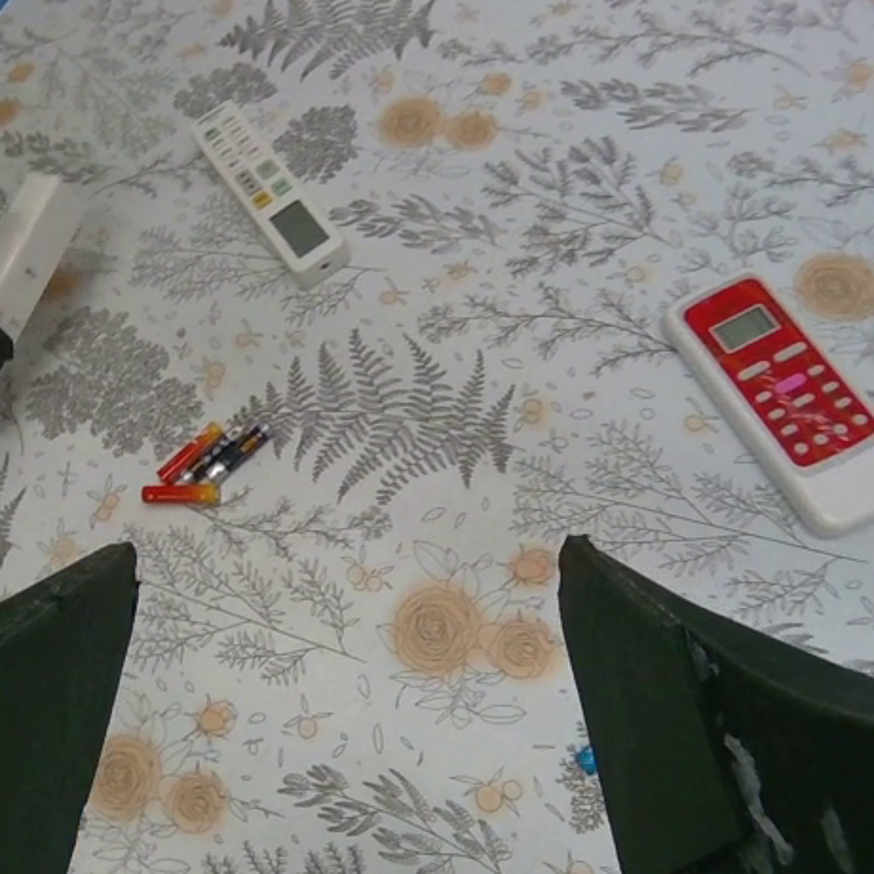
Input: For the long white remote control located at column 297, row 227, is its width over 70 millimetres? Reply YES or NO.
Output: NO.
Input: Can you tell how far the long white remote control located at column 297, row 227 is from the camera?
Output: Roughly 435 millimetres.
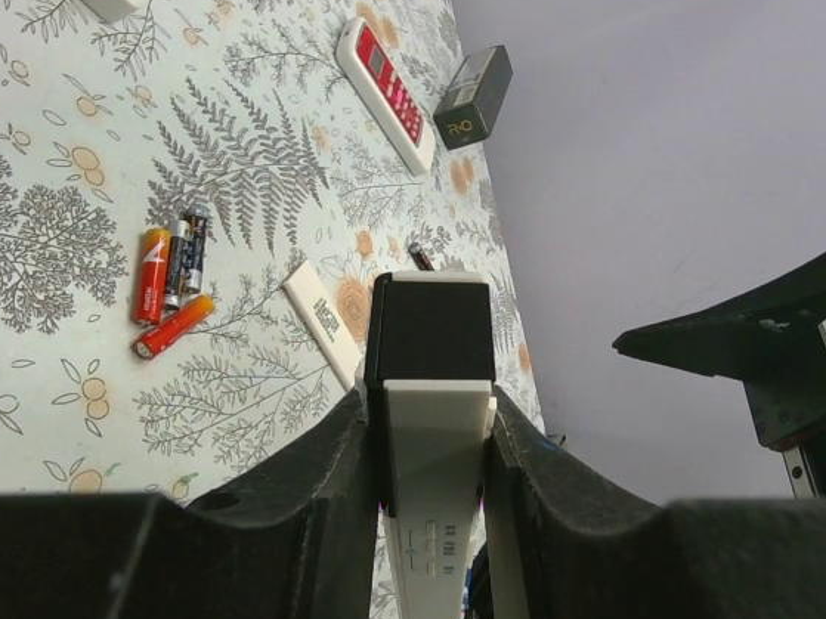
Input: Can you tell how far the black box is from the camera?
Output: Roughly 578 millimetres.
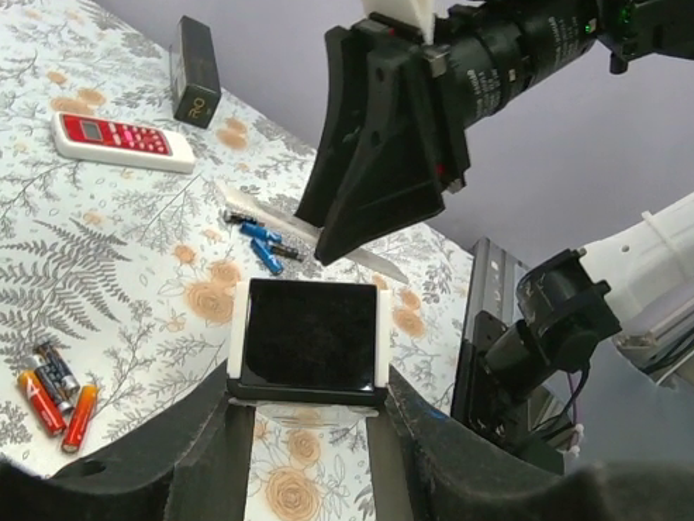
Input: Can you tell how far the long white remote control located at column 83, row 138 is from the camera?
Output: Roughly 498 millimetres.
